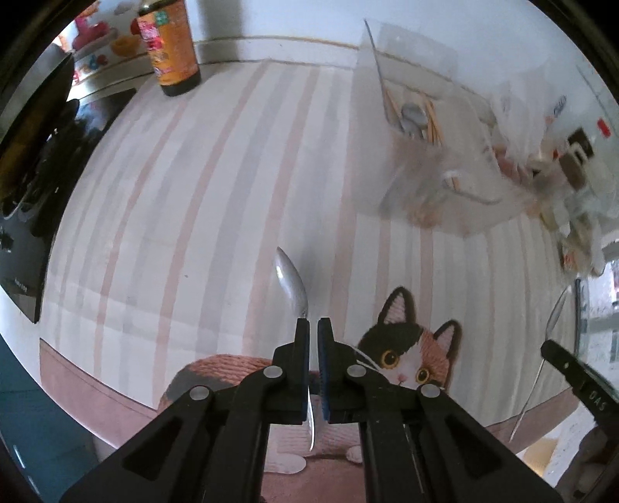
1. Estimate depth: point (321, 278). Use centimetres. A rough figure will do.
21 centimetres from the camera.
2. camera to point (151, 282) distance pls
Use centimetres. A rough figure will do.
Roughly 19 centimetres.
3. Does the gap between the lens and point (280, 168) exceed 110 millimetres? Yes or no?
yes
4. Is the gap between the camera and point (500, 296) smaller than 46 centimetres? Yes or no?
yes
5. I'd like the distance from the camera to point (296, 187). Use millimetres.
Estimated at 235 millimetres.
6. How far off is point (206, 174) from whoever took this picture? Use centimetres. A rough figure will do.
Roughly 23 centimetres.
